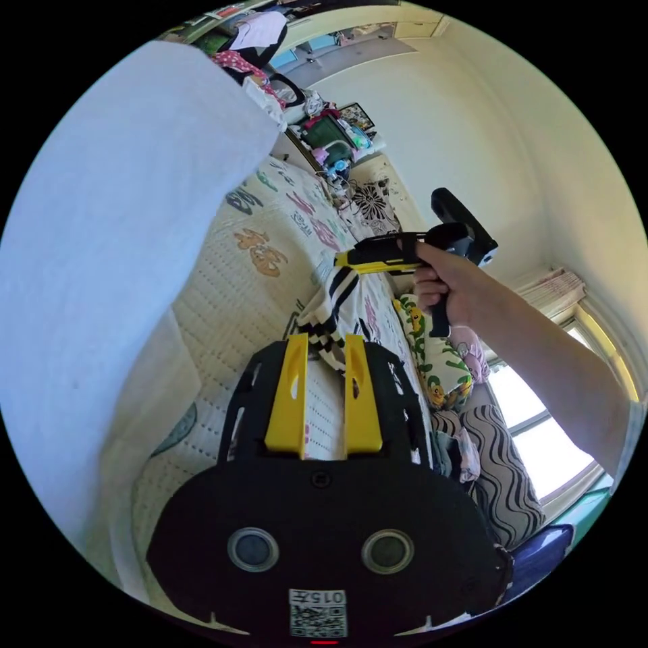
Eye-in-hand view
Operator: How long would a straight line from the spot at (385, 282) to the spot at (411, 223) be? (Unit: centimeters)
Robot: 92.9 cm.
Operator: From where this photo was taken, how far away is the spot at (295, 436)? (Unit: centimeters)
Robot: 6.4 cm.
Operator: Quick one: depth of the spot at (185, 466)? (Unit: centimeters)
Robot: 7.8 cm.
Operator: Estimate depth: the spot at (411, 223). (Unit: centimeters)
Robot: 187.1 cm.
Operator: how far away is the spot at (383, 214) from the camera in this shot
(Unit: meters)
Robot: 1.623 m.
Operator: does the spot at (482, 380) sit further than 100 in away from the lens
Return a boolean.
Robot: False
